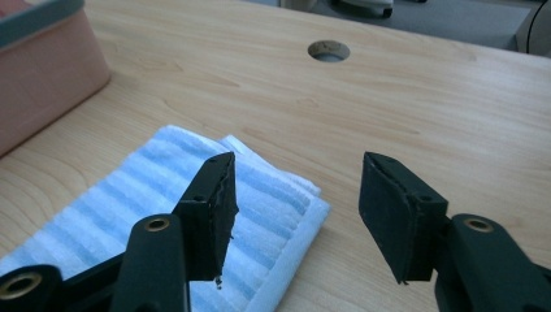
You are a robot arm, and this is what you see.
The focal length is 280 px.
Prompt: What distance is the spot at pixel (211, 52) from the camera at, in mm? Roughly is fine. Spell it out.
Response: Three hundred thirty-two millimetres.

Prompt: Work out how far the spot at pixel (211, 52) is from the spot at pixel (520, 143). Report lengths in mm. Roughly is fine. Spell it out.
Response: Three hundred sixteen millimetres.

Prompt: Camera distance of the spot at pixel (204, 39), in mm? Roughly is fine. Spell it out.
Response: Three hundred fifty-one millimetres.

Prompt: In three-dimensional space, how far apart are the spot at pixel (239, 263) and the spot at pixel (545, 232), in mm? Roughly is fine. Spell it out.
Response: One hundred ninety-eight millimetres.

Prompt: How far does the spot at pixel (204, 39) sit from the spot at pixel (524, 99), in mm? Roughly is fine. Spell it out.
Response: Three hundred fifty millimetres.

Prompt: Nearer to camera: the spot at pixel (524, 99), or the spot at pixel (239, 263)?
Response: The spot at pixel (239, 263).

